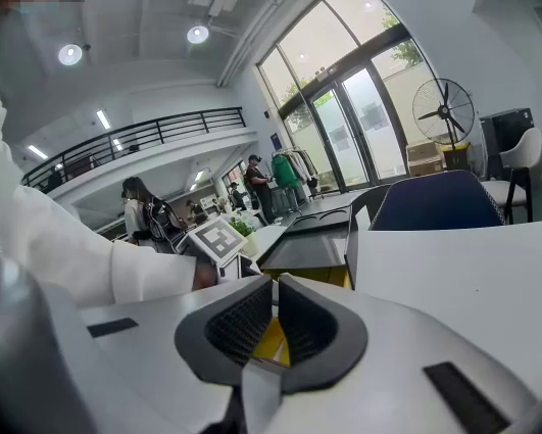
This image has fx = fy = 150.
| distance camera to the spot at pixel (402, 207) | 0.42m |
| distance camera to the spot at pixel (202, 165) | 4.94m |
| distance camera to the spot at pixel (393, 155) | 2.30m |
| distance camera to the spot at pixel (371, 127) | 2.36m |
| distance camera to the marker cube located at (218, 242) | 0.21m |
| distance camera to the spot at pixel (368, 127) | 2.39m |
